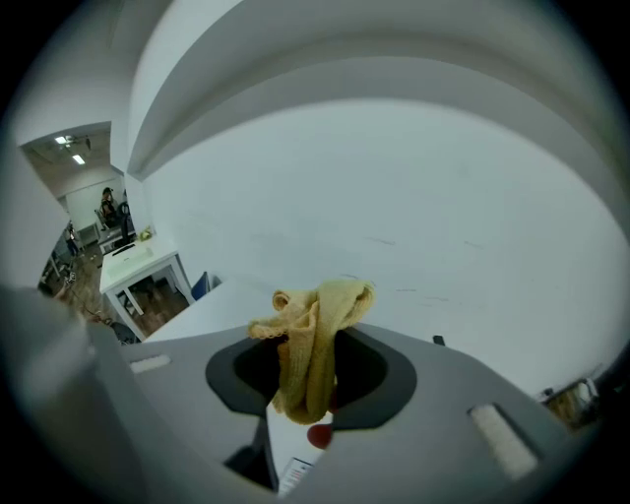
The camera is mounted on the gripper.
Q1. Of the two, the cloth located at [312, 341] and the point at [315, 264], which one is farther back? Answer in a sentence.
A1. Seen from the camera, of the cloth located at [312, 341] and the point at [315, 264] the further one is the point at [315, 264].

